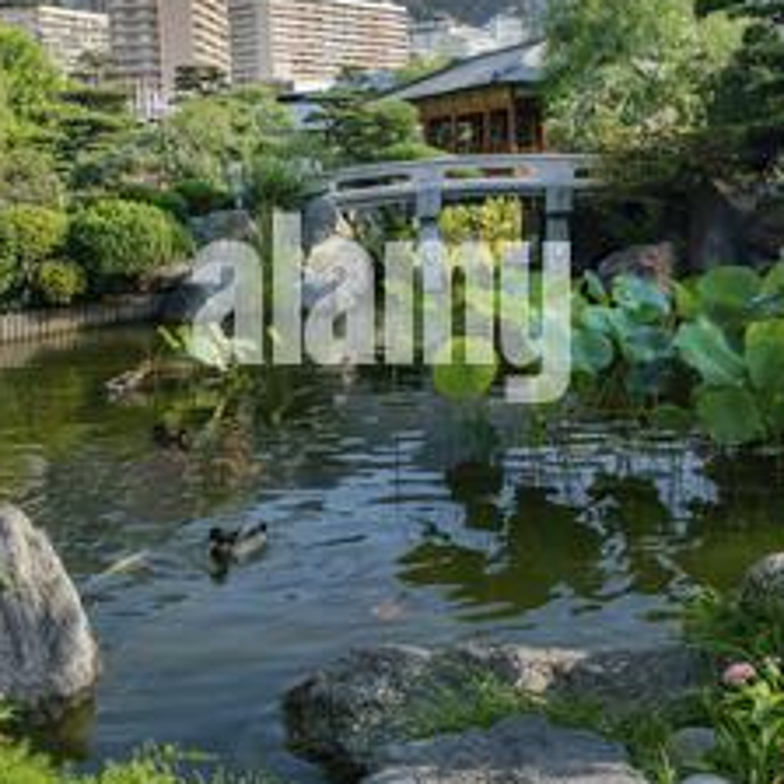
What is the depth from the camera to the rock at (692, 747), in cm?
369.5
